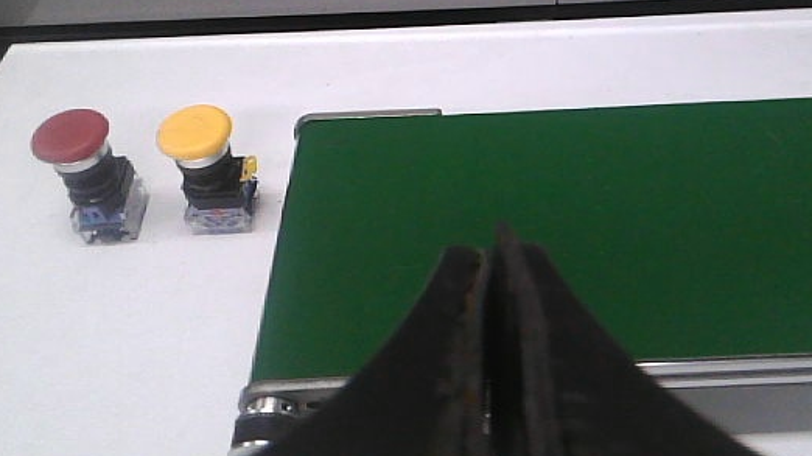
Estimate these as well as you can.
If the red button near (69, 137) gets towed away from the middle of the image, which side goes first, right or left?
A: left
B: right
A: left

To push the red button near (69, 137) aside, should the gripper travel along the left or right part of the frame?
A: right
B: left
B: left

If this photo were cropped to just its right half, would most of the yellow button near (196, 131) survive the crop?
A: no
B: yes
A: no

